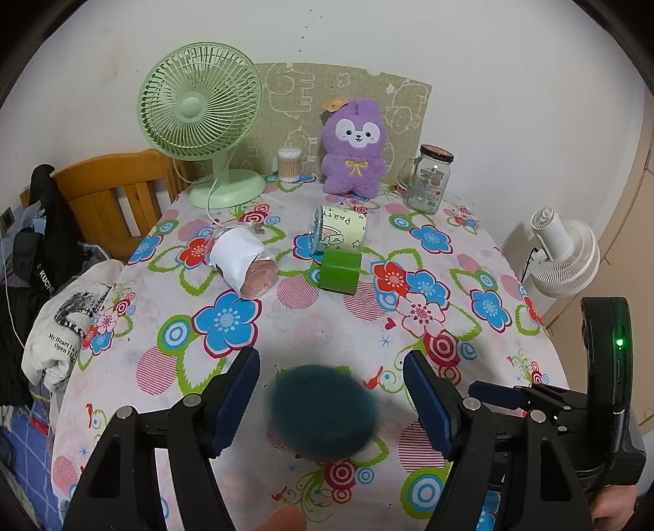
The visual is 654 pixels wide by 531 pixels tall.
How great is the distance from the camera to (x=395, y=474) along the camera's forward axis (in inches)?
6.95

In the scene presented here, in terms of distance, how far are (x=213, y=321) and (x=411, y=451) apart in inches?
10.21

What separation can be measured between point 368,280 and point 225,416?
11.54 inches

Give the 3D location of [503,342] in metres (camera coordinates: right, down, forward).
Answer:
(0.247, 0.081, 0.287)

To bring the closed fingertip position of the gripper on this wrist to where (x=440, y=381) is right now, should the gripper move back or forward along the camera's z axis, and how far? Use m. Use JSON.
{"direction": "back", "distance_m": 0.044}

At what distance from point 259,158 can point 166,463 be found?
0.620 metres

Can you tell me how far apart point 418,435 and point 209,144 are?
0.496m

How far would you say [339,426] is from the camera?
0.382 feet

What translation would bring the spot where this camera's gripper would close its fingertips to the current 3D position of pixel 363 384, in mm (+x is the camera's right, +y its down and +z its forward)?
(36, 66, 111)

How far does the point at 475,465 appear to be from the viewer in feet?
0.149

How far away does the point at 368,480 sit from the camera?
0.173 meters

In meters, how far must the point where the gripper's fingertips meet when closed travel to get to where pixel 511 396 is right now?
0.173

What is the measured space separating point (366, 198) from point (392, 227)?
11.5 centimetres

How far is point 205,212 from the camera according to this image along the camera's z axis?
436 mm

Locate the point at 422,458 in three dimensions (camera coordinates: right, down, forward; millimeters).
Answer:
(90, 167, 187)

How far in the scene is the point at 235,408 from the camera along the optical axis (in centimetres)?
8.0

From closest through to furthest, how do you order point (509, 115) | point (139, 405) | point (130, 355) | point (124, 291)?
point (139, 405), point (130, 355), point (124, 291), point (509, 115)

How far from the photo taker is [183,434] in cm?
5.6

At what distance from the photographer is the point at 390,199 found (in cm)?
53.4

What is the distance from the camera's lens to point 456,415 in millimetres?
67

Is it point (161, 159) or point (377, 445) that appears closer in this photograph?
point (377, 445)

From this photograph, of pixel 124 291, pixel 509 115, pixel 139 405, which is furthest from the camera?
pixel 509 115

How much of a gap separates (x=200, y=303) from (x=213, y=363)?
89 millimetres

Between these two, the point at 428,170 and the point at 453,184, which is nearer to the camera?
the point at 428,170

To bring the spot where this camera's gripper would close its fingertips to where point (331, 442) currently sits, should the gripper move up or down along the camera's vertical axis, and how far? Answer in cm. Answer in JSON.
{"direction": "down", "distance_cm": 4.9}

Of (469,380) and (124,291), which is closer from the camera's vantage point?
(469,380)

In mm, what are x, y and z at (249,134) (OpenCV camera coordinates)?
(-190, -357, 497)
